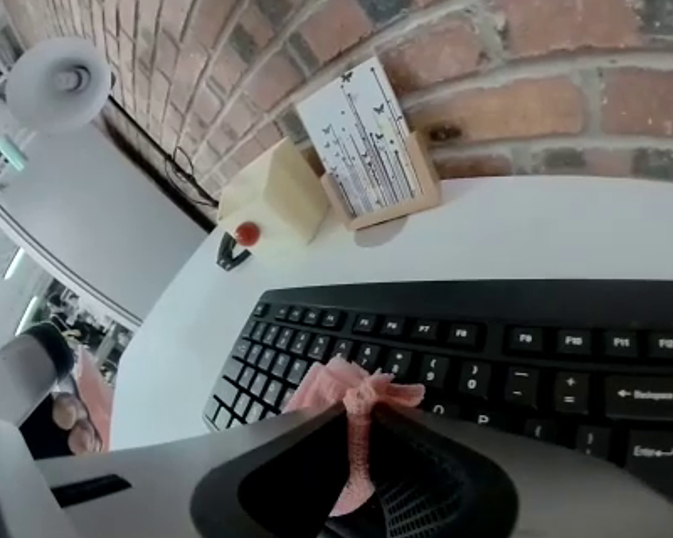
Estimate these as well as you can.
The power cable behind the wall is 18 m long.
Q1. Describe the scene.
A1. A gripper holds a piece of pink material above a black keyboard on a white table. Behind the keyboard are a pale yellow block-like object with a red ball-shaped part and a card with a butterfly design in a wooden holder. A brick wall runs along the back, and a white lamp-like shape is at the upper left.

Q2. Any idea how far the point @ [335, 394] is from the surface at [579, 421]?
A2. Approximately 9.9 cm

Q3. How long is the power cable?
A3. The power cable is 18 m long.

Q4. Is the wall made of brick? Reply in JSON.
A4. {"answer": "yes"}

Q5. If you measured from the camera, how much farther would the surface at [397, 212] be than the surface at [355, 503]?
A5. Approximately 13.6 cm

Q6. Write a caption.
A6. A gripper holds pink material over a keyboard on a white desk beside a brick wall.

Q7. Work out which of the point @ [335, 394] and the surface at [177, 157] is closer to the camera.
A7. The point @ [335, 394]

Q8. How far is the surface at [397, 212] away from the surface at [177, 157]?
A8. Approximately 77.8 cm

